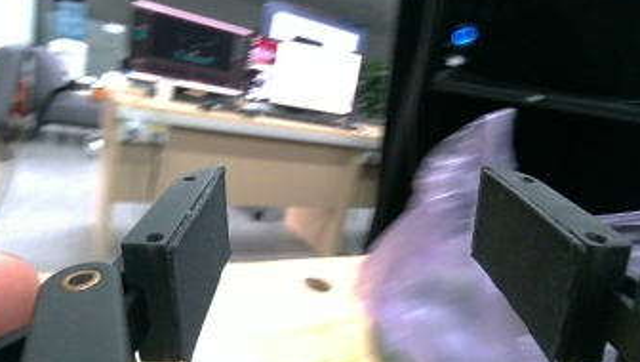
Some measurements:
1. How far back from the lens is the spot at x=94, y=77?
3.63 m
2. Work out how far the spot at x=322, y=117 is from the spot at x=94, y=77.
2.53 m
3. Work out how far the spot at x=320, y=98 is from the camera's viewpoint.
2.25 m
4. Tell me the distance from the camera to the spot at x=31, y=231.
1.83 m
5. does the camera sit more than 0.9 m from the spot at x=322, y=117
Answer yes or no.
yes
6. Guess how far the spot at x=80, y=275 is from the lens.
0.07 m
